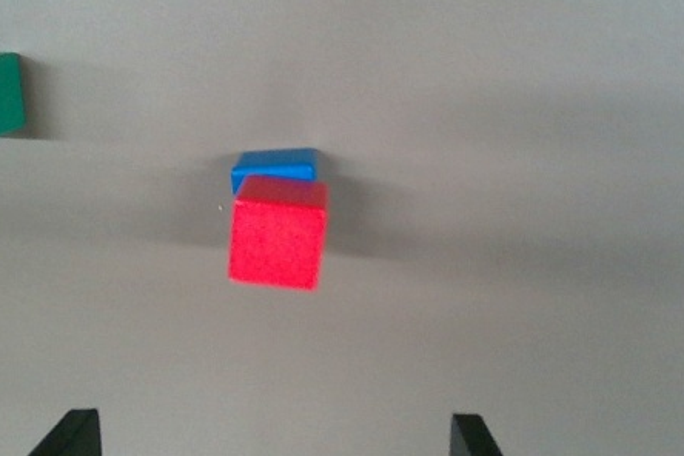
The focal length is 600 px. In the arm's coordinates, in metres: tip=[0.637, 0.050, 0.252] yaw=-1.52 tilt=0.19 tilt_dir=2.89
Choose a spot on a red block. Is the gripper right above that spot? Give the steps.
Red block: at (281, 213)
Going straight down, the gripper lands at: (315, 233)
Error right in the image ≈ -0.018 m
Error up in the image ≈ 0.011 m
Image right, in the arm's axes = (cos(yaw), sin(yaw)) = (cos(-1.52), sin(-1.52)) = (0.051, -0.999)
Image up, in the arm's axes = (-sin(yaw), cos(yaw)) = (0.999, 0.051)
Move = error right × image right + error up × image up = -0.018 × (0.051, -0.999) + 0.011 × (0.999, 0.051) = (0.010, 0.019) m
New position = tip + move = (0.637, 0.050) + (0.010, 0.019) = (0.647, 0.069) m
Distance to move = √(0.010² + 0.019²) = 0.021 m
Lined up (within 0.02 m)? 0.021 ≥ 0.02, so no
